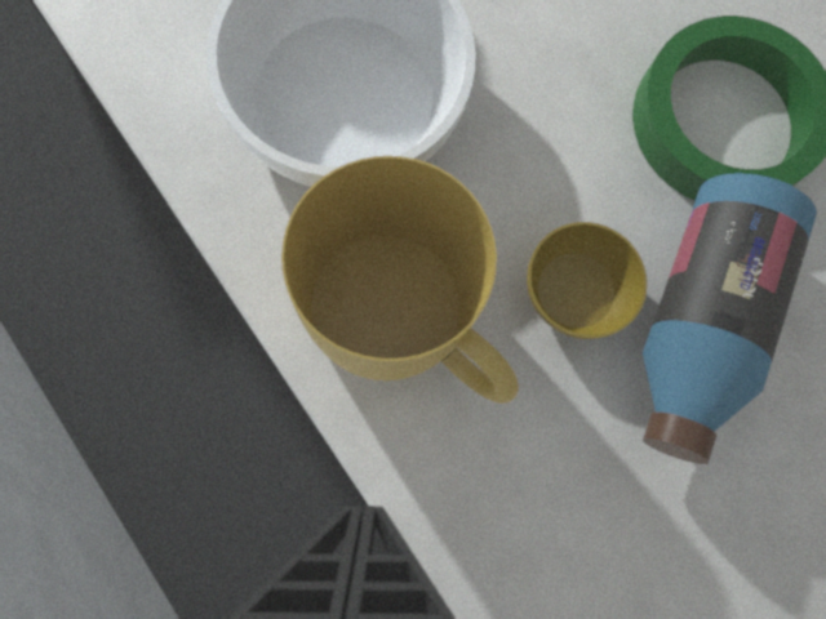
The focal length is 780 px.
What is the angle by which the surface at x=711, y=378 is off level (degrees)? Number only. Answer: 30
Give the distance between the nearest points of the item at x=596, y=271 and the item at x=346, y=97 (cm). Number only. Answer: 7
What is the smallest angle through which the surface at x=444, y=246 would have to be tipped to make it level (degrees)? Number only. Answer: 84
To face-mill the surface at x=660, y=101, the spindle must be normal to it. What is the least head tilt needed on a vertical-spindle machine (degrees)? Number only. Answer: 0
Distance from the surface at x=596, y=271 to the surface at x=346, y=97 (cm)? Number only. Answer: 16
